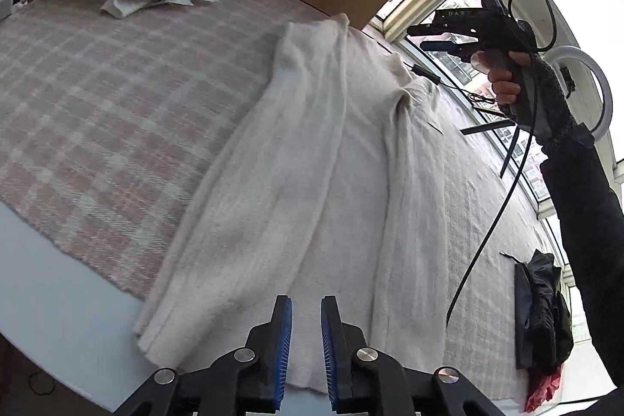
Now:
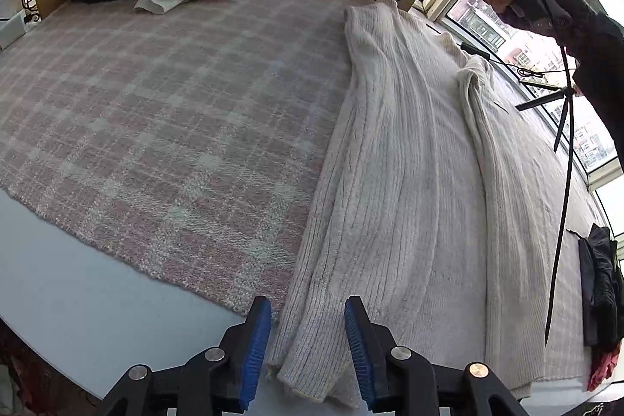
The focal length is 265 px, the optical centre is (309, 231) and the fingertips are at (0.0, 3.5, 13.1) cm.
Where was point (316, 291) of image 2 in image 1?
[176, 277]
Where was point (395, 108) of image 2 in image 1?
[297, 120]
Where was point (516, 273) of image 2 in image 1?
[411, 290]
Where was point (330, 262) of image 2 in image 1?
[192, 254]
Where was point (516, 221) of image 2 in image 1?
[420, 239]
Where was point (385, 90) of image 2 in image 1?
[289, 103]
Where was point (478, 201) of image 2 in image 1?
[377, 215]
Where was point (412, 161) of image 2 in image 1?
[299, 171]
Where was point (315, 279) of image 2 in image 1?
[178, 266]
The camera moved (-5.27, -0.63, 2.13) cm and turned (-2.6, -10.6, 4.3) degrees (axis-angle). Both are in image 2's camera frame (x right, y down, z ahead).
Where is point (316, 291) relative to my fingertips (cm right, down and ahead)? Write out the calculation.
In image 1: (176, 277)
Lens distortion: too large to triangulate
Depth ~ 13.7 cm
Right of the camera = (x - centre x) * depth / focal length = (316 - 309) * 13.7 / 265 = 0.4 cm
Down from the camera = (y - centre y) * depth / focal length = (291 - 231) * 13.7 / 265 = 3.1 cm
From the fingertips = (right, down, depth) - fingertips = (0.4, 3.1, 13.7) - (0.0, 3.5, 13.1) = (0.4, -0.4, 0.6) cm
Would the fingertips close on that exact spot? maybe
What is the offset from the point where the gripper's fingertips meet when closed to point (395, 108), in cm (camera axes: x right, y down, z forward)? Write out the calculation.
In image 1: (297, 120)
Lens distortion: too large to triangulate
Depth ~ 20.4 cm
Right of the camera ~ 7.5 cm
Down from the camera ~ -10.7 cm
From the fingertips = (right, down, depth) - fingertips = (7.5, -10.7, 20.4) - (0.0, 3.5, 13.1) = (7.5, -14.2, 7.3) cm
Would the fingertips close on that exact spot? no
